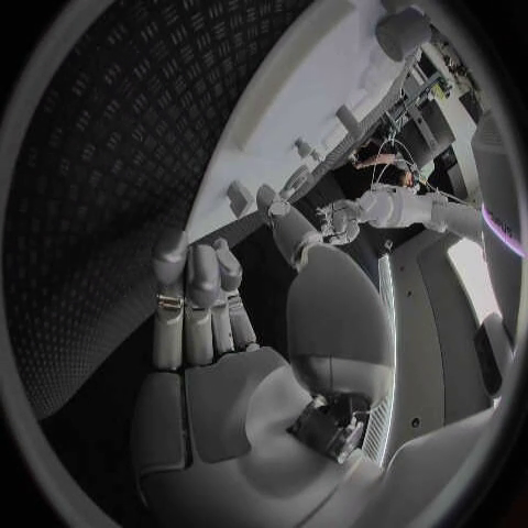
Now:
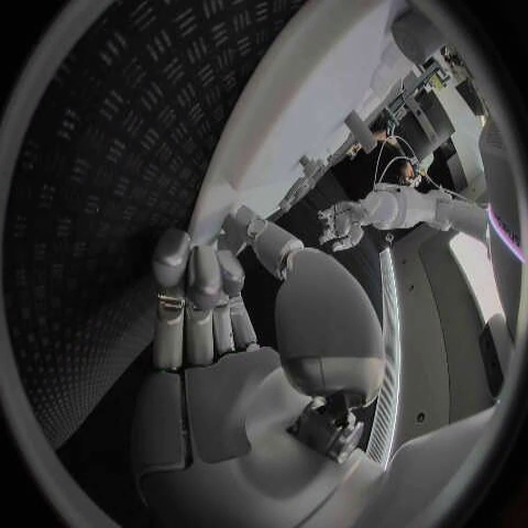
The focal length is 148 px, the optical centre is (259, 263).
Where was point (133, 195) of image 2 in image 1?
[167, 137]
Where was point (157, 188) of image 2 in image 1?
[184, 139]
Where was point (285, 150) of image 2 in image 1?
[281, 127]
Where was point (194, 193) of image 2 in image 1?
[208, 153]
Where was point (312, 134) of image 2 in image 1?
[305, 119]
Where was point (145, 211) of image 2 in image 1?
[172, 155]
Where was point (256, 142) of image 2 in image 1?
[259, 114]
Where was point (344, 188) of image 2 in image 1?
[343, 189]
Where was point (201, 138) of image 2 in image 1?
[220, 108]
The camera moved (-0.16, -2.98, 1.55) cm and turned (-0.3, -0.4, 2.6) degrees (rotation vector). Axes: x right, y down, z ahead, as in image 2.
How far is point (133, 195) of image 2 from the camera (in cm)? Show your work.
Same point in image 1: (167, 137)
Lens distortion: too large to triangulate
Estimated depth ≈ 4.2 cm
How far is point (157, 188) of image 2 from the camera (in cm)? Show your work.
Same point in image 1: (184, 139)
Lens distortion: too large to triangulate
Estimated depth ≈ 5.1 cm
